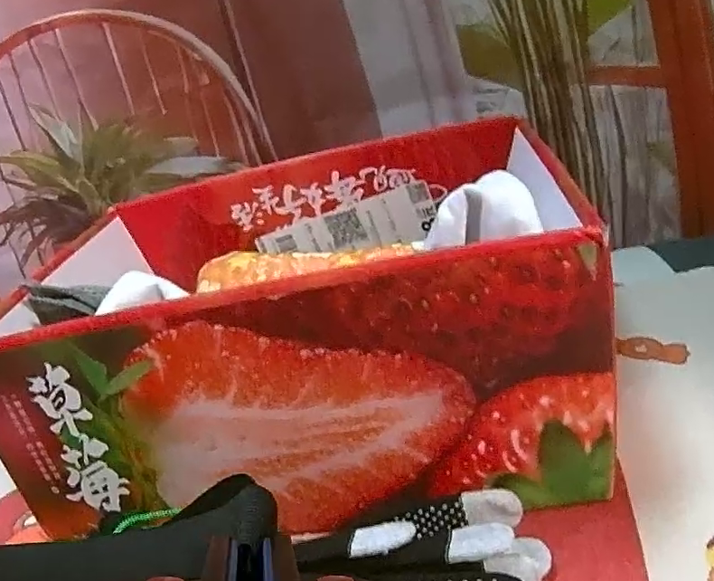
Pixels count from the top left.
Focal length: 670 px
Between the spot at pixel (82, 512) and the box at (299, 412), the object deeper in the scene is the spot at pixel (82, 512).
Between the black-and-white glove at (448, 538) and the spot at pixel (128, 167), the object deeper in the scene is the spot at pixel (128, 167).
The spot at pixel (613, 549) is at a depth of 254 millimetres.
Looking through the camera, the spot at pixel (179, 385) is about 277 millimetres away.
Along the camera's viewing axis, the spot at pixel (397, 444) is 277 millimetres out.
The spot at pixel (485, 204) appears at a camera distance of 292 millimetres.
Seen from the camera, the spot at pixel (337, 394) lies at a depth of 270 millimetres.
